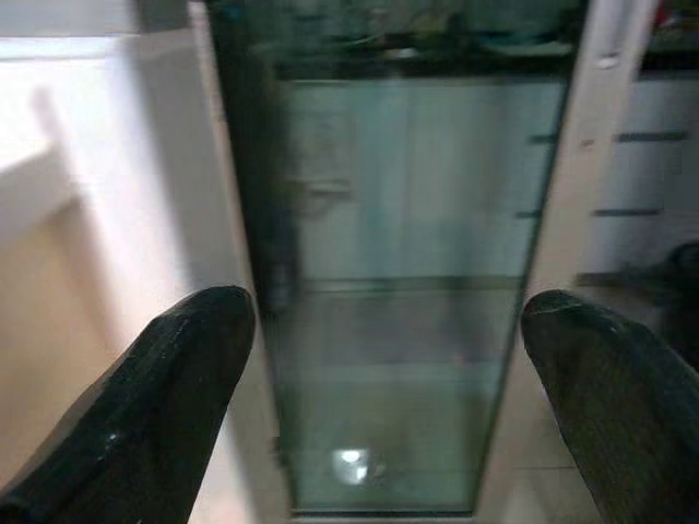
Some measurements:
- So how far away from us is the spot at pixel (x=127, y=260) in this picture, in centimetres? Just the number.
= 27.3
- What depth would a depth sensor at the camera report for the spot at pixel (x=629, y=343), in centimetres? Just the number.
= 6.5
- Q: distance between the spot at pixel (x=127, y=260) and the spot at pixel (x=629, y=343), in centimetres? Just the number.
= 27.5
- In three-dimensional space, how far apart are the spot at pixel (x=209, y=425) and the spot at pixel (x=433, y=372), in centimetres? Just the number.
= 77.8
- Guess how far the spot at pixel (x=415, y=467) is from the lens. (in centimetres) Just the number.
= 83.7
